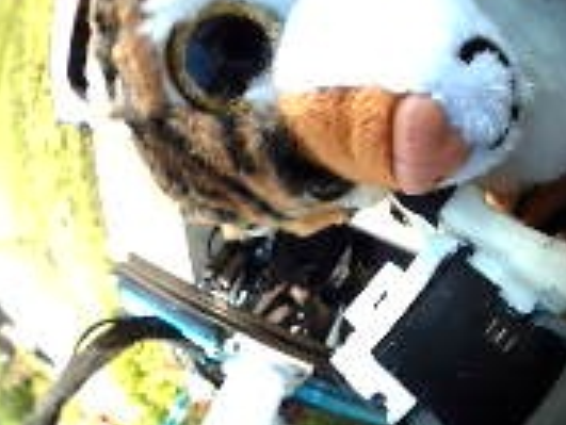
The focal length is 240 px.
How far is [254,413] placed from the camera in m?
0.272

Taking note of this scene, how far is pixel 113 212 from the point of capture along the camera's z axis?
1.421 metres

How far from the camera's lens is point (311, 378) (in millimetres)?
329

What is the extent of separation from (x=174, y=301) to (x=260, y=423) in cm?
22.7

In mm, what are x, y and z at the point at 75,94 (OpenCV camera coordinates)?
(-304, -189, 272)

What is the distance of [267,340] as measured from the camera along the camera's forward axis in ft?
1.072

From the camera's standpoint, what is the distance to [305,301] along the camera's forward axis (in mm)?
542

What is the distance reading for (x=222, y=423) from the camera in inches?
9.94

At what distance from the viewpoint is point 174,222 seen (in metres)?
1.285

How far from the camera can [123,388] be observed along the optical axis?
1360 millimetres

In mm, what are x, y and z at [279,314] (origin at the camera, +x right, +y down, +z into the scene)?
(-7, 248, 559)

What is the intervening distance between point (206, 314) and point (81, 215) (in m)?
1.902

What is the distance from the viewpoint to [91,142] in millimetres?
1195

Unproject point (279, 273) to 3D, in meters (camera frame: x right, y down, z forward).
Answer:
(-0.007, 0.138, 0.544)
